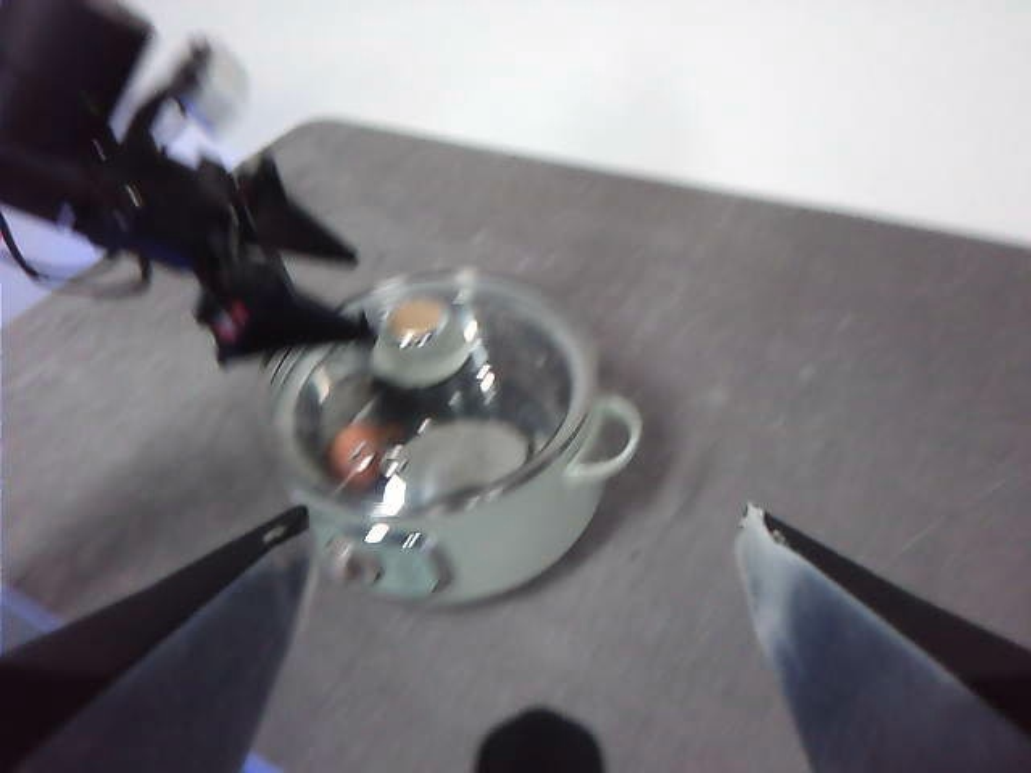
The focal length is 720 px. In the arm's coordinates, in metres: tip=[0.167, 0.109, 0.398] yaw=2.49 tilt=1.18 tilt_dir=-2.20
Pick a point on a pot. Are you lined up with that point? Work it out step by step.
Pot: pixel (485, 548)
Spot straight below the gripper: below the image
Error right in the image ≈ -0.041 m
Error up in the image ≈ 0.190 m
Image right, in the arm's axes = (cos(yaw), sin(yaw)) = (cos(2.49), sin(2.49)) = (-0.795, 0.606)
Image up, in the arm's axes = (-sin(yaw), cos(yaw)) = (-0.606, -0.795)
Move = error right × image right + error up × image up = -0.041 × (-0.795, 0.606) + 0.190 × (-0.606, -0.795) = (-0.083, -0.176) m
Target = tip + move = (0.167, 0.109) + (-0.083, -0.176) = (0.084, -0.067) m
Length of the move = √((-0.083)² + (-0.176)²) = 0.195 m
Lined up (within 0.02 m)? 0.195 ≥ 0.02, so no
